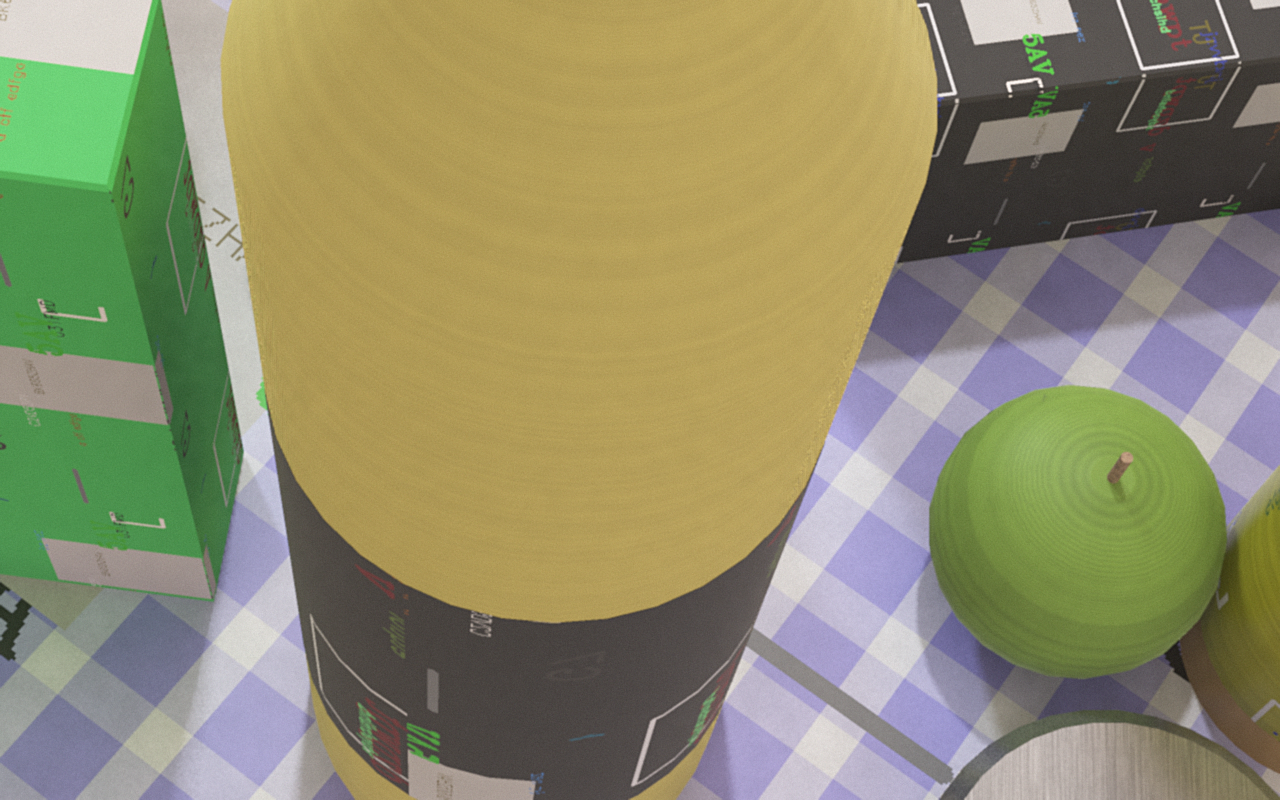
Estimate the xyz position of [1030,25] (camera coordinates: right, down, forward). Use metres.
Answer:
(0.084, -0.081, 0.480)

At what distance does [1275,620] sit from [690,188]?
9.82 inches

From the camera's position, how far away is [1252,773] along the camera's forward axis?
1.487 feet

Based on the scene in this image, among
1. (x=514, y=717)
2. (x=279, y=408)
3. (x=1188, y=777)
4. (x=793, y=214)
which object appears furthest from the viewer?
(x=1188, y=777)

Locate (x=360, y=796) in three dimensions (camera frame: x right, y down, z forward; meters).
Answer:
(-0.058, 0.082, 0.461)

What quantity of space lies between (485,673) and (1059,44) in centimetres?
21.0

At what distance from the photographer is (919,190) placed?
0.270m

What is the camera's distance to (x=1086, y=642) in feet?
1.491

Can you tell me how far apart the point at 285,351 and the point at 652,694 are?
10.9 cm

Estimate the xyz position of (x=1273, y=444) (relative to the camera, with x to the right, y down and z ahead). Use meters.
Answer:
(0.148, 0.010, 0.523)

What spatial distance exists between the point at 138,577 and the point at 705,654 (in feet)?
0.519

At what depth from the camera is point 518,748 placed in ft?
1.255

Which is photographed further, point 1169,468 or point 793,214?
point 1169,468

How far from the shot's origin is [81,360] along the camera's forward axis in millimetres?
380

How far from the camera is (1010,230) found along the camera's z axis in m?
0.530

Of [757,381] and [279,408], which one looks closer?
[757,381]

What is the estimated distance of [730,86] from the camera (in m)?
0.236

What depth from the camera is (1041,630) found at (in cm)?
45.5

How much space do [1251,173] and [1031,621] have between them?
0.459 ft

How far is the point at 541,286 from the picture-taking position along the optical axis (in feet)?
0.809

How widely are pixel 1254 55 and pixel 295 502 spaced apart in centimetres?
24.9

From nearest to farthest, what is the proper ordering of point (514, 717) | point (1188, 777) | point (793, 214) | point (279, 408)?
1. point (793, 214)
2. point (279, 408)
3. point (514, 717)
4. point (1188, 777)

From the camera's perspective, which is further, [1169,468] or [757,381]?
[1169,468]
